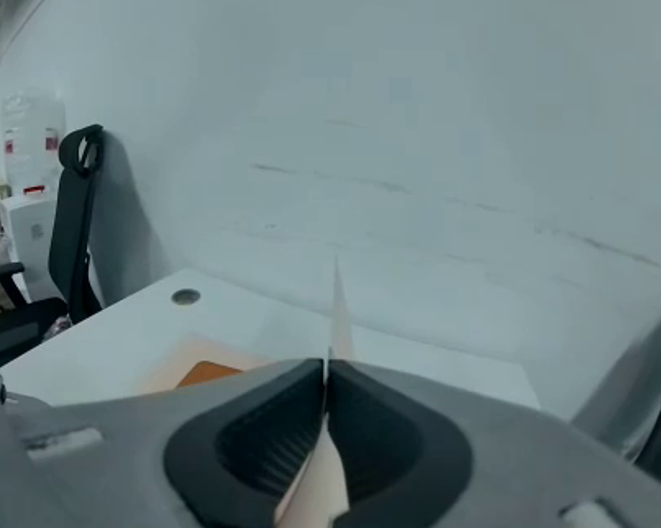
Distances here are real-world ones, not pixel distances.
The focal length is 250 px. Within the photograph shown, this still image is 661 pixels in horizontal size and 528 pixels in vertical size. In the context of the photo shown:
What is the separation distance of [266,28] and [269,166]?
308 mm

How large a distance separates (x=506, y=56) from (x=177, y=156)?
30.25 inches

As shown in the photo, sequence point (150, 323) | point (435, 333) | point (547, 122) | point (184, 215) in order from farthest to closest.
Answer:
1. point (184, 215)
2. point (435, 333)
3. point (150, 323)
4. point (547, 122)

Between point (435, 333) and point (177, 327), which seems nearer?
point (177, 327)

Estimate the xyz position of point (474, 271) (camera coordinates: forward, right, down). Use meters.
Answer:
(0.457, 0.288, 0.020)

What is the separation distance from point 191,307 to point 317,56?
23.25 inches

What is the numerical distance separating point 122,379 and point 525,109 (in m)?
0.833

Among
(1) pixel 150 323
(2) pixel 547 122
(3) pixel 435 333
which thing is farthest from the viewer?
(3) pixel 435 333

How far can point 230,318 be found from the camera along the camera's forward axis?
1.671ft

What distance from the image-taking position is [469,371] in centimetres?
45.9

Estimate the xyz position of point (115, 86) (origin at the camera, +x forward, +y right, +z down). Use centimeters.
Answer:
(52.0, -70.2, -55.1)

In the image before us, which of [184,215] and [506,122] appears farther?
[184,215]

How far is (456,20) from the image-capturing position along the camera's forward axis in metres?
0.291

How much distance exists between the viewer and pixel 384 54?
35.3 centimetres

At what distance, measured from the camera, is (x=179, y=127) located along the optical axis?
1.688 ft

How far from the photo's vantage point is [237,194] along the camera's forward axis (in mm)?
538

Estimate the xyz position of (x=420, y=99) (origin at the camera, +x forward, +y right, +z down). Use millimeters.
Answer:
(370, 164, -291)

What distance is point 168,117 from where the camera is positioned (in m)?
0.513

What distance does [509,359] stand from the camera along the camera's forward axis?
0.497 m

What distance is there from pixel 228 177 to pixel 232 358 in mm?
396

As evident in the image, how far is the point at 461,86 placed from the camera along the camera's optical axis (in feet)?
1.116

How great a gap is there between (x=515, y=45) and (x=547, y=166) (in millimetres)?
233

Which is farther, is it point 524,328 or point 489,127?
point 524,328
